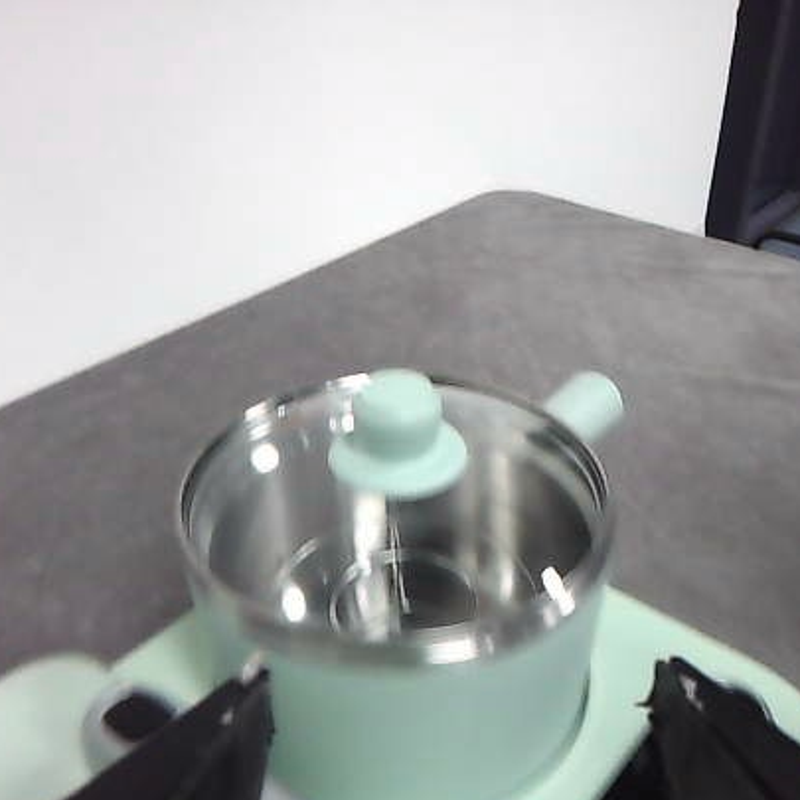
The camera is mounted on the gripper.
Q1. Estimate how far the lid at 411,475 sits to the left or right of the gripper tips. (in centimeters)
A1. 1.9 centimeters to the left

Q2. Give me the depth of the lid at 411,475. (in centimeters)
A2. 30.8 centimeters

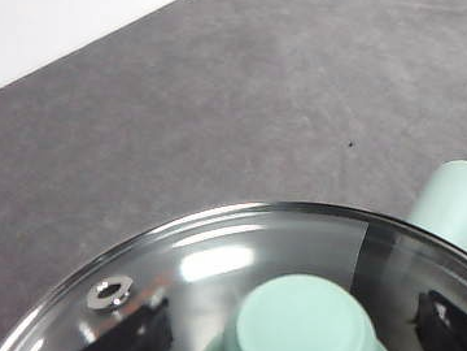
Q3. Estimate how far the lid at 204,260 sits to the left or right of the gripper tips. (in centimeters)
A3. 3.1 centimeters to the left

Q4. Give me the depth of the lid at 204,260. (in centimeters)
A4. 19.5 centimeters

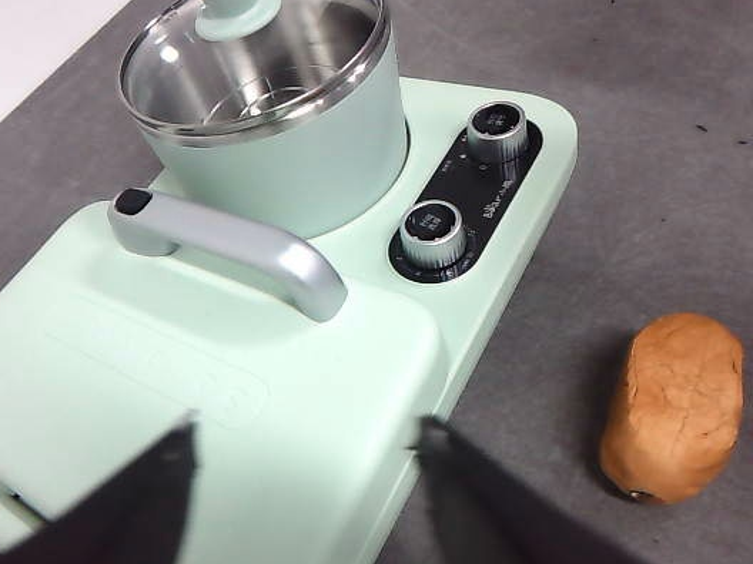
Q5. Estimate how far the lid at 304,33 sits to the left or right of the gripper tips. (in centimeters)
A5. 0.3 centimeters to the left

Q6. Give me the depth of the lid at 304,33. (in centimeters)
A6. 41.7 centimeters

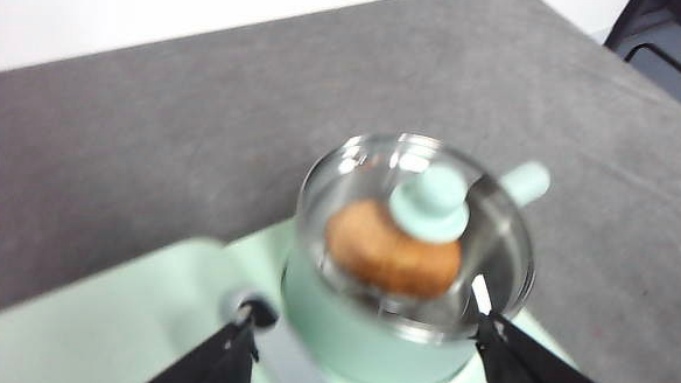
Q7. Estimate how far the lid at 441,196 sits to the left or right of the gripper tips. (in centimeters)
A7. 4.1 centimeters to the right

Q8. Give me the depth of the lid at 441,196. (in centimeters)
A8. 30.3 centimeters

